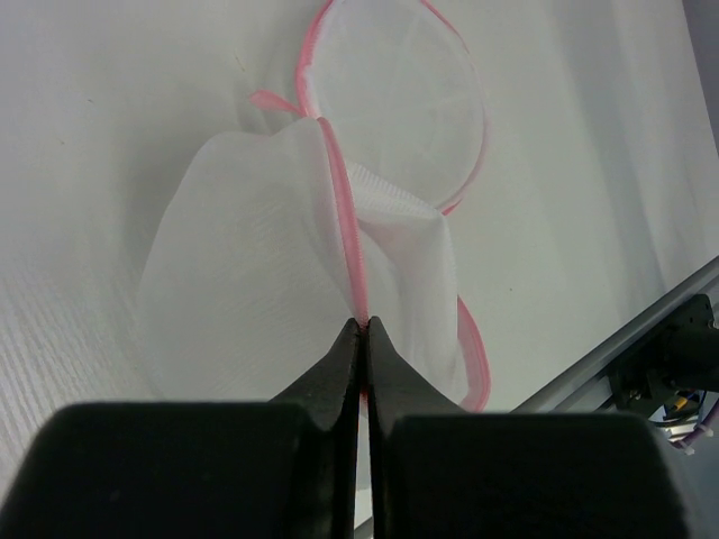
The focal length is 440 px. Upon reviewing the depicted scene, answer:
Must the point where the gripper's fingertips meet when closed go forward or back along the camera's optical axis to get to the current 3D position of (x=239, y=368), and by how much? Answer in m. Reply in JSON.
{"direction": "forward", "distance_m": 0.105}

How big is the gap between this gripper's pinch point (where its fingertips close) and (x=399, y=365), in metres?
0.049

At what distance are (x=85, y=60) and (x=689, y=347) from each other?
540 millimetres

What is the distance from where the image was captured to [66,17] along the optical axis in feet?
0.731

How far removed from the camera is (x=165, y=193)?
0.241m

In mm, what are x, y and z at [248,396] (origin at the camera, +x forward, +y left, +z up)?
(256, 68, -73)

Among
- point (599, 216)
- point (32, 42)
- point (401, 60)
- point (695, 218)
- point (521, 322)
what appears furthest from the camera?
point (695, 218)

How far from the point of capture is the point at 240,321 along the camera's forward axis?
0.256 metres

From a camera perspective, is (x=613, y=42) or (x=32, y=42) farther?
(x=613, y=42)

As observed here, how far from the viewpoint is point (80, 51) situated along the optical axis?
0.738ft

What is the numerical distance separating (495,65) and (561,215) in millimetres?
145

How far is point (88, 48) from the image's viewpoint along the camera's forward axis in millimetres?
227

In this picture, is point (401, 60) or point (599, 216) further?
point (599, 216)

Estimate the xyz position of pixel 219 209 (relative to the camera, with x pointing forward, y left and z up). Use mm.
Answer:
(252, 84, 36)

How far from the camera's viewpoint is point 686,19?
0.545m

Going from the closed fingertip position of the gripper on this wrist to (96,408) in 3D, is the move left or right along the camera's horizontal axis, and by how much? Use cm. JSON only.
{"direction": "left", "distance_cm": 2.0}

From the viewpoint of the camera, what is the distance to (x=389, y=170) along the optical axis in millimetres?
313

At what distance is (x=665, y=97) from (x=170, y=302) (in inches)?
22.58

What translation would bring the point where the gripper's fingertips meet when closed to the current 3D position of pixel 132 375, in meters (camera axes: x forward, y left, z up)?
(0.079, 0.121, -0.036)

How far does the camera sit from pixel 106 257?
0.226 m

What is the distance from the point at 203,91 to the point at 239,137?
3.2 cm

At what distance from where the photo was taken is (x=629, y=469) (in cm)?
3.1

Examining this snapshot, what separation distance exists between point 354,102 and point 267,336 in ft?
0.551

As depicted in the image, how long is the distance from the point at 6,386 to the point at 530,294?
1.172ft

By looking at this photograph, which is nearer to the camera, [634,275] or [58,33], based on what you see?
[58,33]

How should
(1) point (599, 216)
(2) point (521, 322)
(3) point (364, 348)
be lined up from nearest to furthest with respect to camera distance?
1. (3) point (364, 348)
2. (2) point (521, 322)
3. (1) point (599, 216)

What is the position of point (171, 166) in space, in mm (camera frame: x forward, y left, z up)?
(243, 108, 58)
